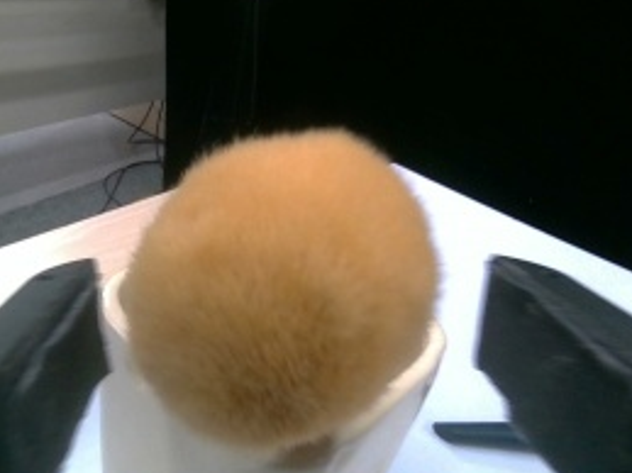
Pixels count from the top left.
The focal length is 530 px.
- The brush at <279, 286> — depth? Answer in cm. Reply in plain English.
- The estimated depth of the brush at <279, 286> from the camera is 5.8 cm.
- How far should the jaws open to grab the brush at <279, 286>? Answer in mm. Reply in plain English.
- Width-wise, the brush at <279, 286> comes in at 42 mm.
